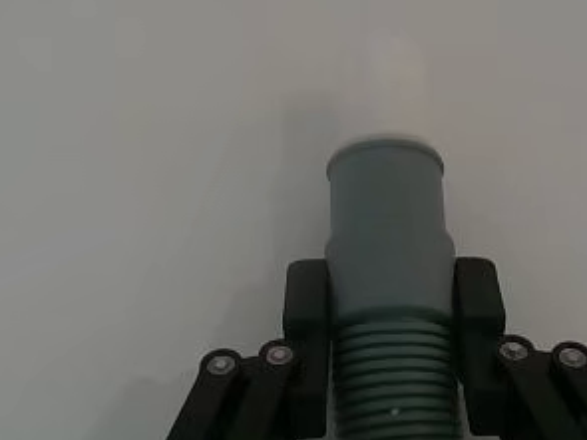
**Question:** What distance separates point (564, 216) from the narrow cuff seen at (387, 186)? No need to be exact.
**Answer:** Just about 2 in.

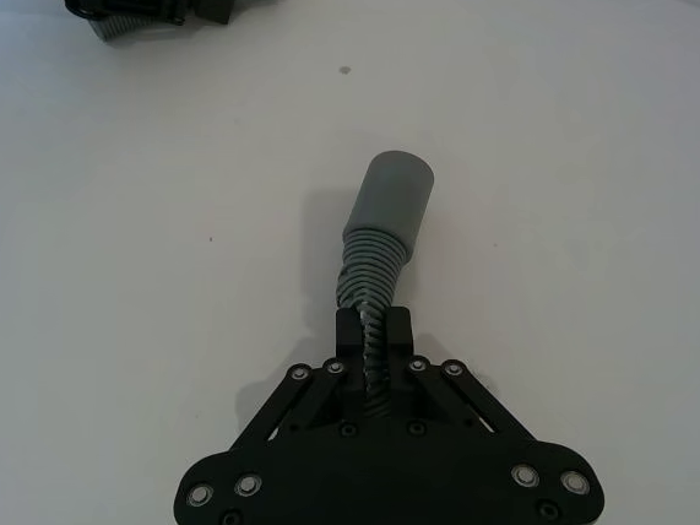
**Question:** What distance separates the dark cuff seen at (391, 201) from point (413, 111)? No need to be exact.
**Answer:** Just about 3 in.

